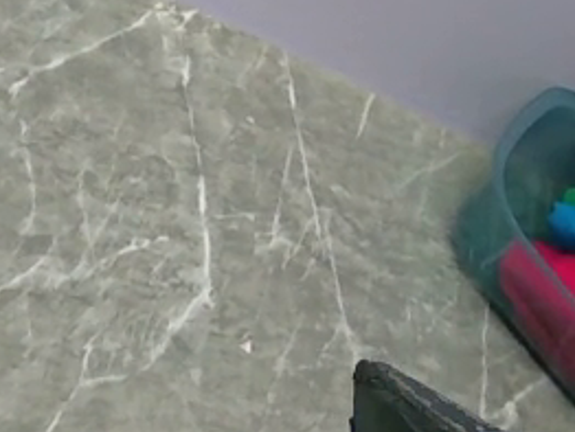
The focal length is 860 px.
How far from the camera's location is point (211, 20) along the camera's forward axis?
0.701 m

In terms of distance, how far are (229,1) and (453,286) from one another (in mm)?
287

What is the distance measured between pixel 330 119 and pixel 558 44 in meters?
0.198

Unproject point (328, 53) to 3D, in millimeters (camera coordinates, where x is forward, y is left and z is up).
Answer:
(751, -31, 136)

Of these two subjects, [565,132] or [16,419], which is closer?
[16,419]

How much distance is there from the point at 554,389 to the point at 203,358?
32.5 cm

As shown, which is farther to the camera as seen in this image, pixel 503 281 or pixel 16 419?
pixel 503 281

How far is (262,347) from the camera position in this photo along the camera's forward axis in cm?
55.4

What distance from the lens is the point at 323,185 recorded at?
676 mm

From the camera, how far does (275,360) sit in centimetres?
55.6

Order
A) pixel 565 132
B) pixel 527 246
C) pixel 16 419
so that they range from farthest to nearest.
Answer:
pixel 565 132 > pixel 527 246 > pixel 16 419

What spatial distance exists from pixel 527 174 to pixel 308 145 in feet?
0.573

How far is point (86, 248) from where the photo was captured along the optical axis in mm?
513

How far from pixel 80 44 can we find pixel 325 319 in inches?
10.12

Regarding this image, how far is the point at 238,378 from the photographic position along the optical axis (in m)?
0.530

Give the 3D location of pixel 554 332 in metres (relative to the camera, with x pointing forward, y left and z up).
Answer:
(0.686, -0.198, -0.089)

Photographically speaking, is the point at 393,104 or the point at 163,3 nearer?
the point at 163,3

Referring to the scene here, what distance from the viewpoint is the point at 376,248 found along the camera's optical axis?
672 millimetres

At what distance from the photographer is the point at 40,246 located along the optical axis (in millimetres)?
494

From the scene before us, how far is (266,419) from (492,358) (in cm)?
23.2

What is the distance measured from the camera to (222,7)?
706 millimetres

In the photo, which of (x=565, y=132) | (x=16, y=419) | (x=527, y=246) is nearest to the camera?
(x=16, y=419)

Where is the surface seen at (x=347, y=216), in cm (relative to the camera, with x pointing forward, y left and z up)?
(67.3, -4.4, -0.1)
